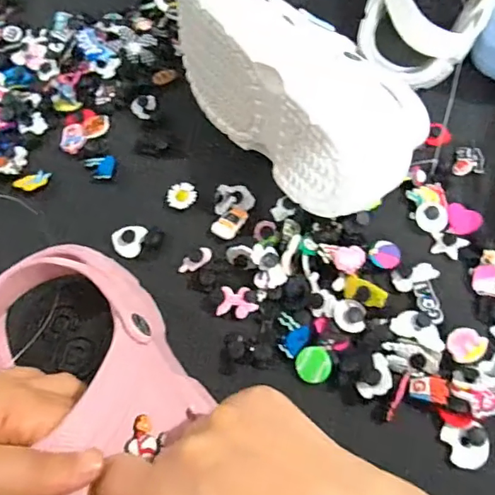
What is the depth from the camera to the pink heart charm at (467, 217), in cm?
39.0
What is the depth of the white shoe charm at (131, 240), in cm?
39.5
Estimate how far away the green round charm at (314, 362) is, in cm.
33.4
